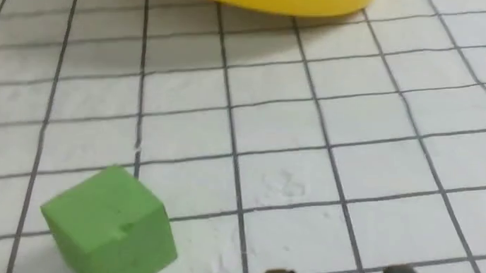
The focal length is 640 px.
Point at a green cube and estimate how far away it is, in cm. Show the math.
Pixel: (109, 223)
Endpoints: (66, 262), (159, 200)
Apparent span = sqrt((159 - 66)^2 + (262 - 200)^2) = 112 px
Real span: about 4.6 cm
Depth = focal length * real span / apparent span = 640 * 4.6 / 112 = 26.3 cm
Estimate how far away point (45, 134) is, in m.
0.34
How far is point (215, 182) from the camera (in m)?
0.31
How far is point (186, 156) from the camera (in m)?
0.32
